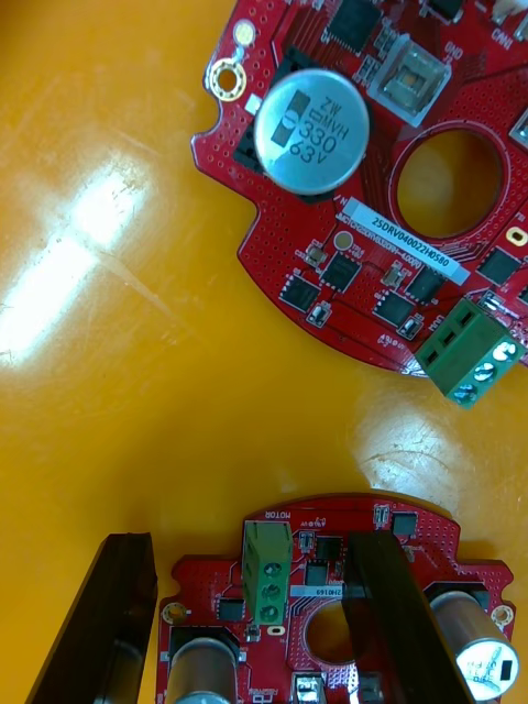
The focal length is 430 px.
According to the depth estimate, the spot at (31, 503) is 101 mm from the camera.
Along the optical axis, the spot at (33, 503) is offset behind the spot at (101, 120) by 24 mm.
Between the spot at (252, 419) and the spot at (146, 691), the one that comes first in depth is the spot at (252, 419).
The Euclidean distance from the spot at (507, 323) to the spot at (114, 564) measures 94 mm.
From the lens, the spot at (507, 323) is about 87 mm away.
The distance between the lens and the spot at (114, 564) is 88 mm.
